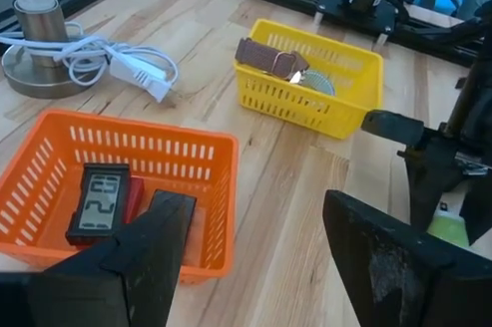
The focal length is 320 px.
- Should a planner that only sees the left half of the picture be able to grasp the black digital clock seen at <99, 202>?
a: no
b: yes
- b
- Would the brown strap seen at <269, 59> have a bigger row number than the black digital clock seen at <99, 202> in an image array where row 0 is the top?
a: no
b: yes
- a
